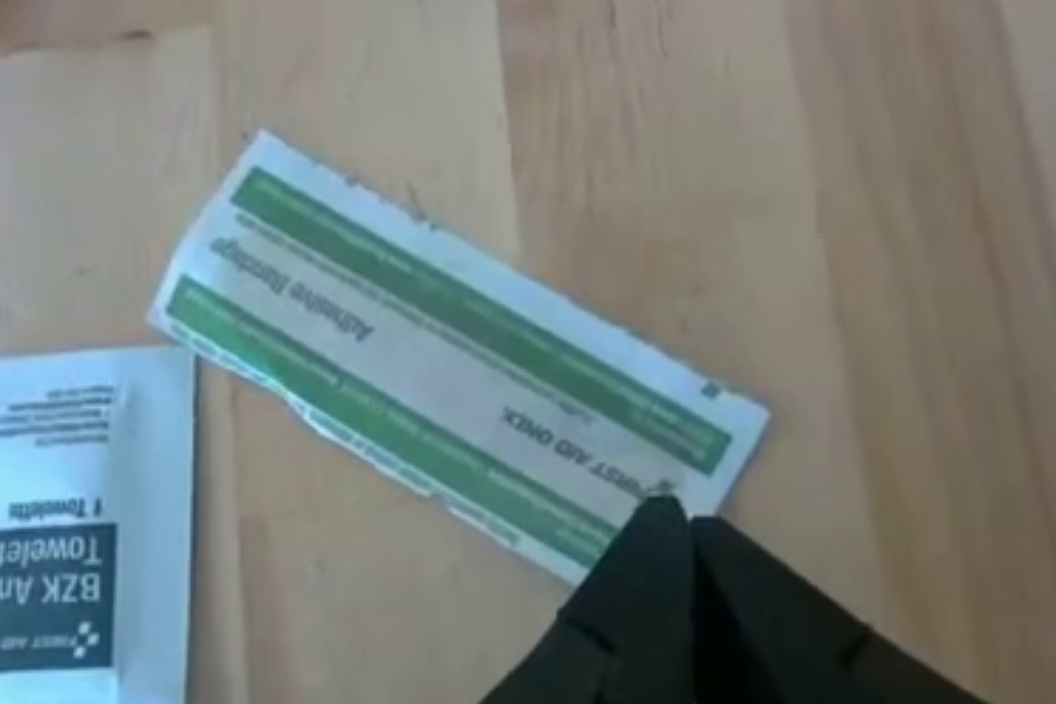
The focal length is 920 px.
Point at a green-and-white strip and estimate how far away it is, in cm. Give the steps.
Pixel: (503, 398)
Edges: (395, 475), (510, 269)
Size in pixels = √((510 - 395)² + (475 - 269)²) = 236 px
True size ≈ 3.4 cm
Distance = focal length · true size / size in pixels = 920 · 3.4 / 236 = 13.3 cm
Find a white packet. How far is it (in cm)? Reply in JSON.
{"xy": [24, 591], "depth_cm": 13.3}
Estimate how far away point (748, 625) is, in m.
0.08
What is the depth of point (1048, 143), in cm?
13.2
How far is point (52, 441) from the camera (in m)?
0.14
